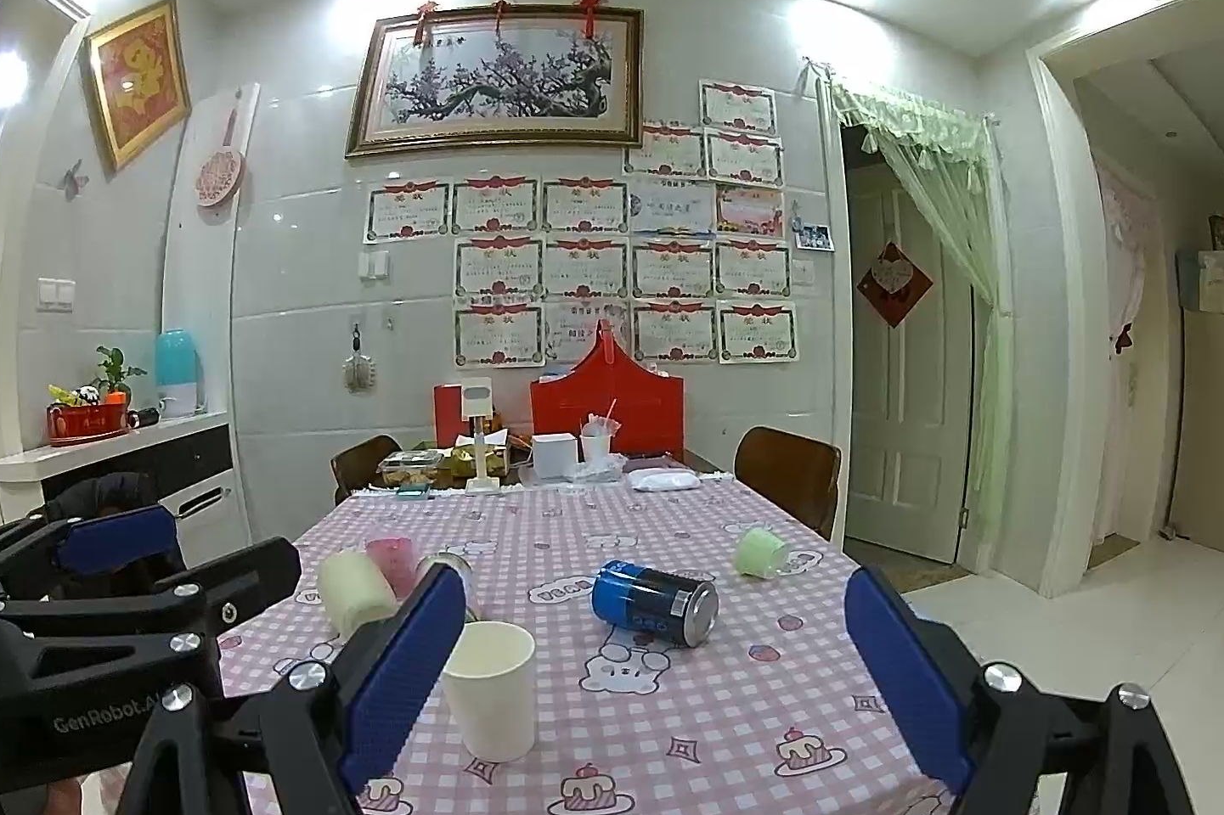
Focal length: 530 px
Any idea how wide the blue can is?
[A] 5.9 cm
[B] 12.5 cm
A
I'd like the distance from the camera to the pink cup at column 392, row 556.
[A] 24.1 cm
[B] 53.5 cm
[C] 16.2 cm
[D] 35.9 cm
B
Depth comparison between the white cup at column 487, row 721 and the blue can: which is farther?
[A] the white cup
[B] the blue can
B
